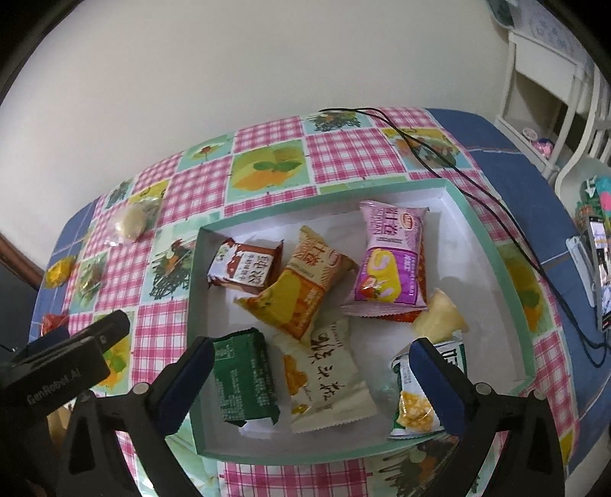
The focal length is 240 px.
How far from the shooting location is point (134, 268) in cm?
27.5

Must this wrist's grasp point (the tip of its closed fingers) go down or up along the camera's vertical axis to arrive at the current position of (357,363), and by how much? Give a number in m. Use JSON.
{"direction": "down", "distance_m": 0.040}

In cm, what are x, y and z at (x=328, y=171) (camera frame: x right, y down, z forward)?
(2.5, -12.9, 29.2)

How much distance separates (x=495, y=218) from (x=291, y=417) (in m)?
0.313

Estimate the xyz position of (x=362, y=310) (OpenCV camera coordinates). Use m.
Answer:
(0.040, 0.031, 0.173)

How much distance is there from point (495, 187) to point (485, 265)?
0.156 metres

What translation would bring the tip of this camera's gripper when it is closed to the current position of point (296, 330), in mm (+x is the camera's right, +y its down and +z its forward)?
(-10, 5, 28)

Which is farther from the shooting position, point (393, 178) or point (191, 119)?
point (191, 119)

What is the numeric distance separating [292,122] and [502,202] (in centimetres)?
37.4

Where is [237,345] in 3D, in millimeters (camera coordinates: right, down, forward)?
(-58, 61, 175)

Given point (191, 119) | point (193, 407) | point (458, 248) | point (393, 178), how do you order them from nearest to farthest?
point (193, 407)
point (458, 248)
point (393, 178)
point (191, 119)

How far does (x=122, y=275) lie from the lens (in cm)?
27.3

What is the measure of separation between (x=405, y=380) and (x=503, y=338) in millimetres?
117

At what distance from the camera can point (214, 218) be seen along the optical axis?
28.9 centimetres

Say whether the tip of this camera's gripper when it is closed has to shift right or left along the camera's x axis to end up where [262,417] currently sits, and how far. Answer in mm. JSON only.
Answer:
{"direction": "left", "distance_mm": 36}

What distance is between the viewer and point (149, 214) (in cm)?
31.8

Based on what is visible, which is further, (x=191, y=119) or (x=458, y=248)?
(x=191, y=119)

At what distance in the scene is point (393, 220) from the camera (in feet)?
0.587

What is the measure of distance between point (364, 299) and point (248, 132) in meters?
0.385

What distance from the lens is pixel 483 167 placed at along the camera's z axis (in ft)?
0.881

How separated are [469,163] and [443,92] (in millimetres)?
235

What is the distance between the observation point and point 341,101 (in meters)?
0.372

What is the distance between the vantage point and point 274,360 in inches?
7.46

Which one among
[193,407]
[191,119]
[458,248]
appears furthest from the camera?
[191,119]

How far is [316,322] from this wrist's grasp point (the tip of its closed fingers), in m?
0.052

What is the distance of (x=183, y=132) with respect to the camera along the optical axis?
14.72 inches

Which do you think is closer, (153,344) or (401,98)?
(153,344)
